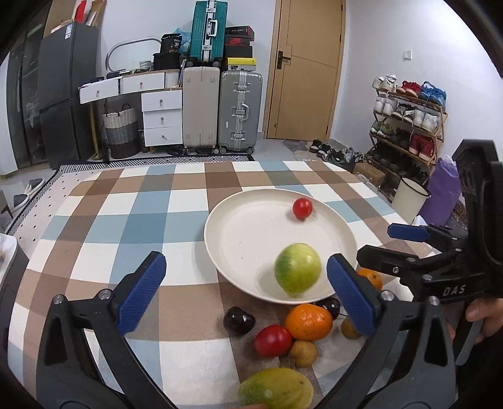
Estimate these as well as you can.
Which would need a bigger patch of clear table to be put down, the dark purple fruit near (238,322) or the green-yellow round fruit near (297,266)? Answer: the green-yellow round fruit
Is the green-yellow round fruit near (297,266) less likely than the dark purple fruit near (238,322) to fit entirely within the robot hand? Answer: yes
